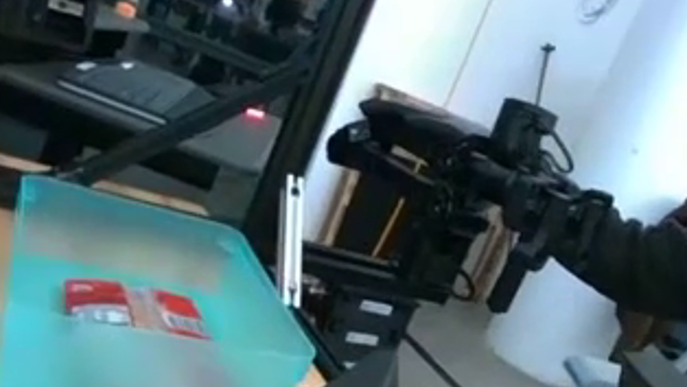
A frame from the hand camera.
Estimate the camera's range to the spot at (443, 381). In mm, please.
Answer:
2890 millimetres
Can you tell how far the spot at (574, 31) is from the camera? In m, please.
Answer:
3.454 metres
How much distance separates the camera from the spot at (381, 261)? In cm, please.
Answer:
96.1 centimetres
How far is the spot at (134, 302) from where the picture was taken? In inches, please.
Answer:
22.6 inches
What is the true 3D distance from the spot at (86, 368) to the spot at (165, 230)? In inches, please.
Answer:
10.1 inches
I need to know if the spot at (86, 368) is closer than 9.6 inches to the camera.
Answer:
No
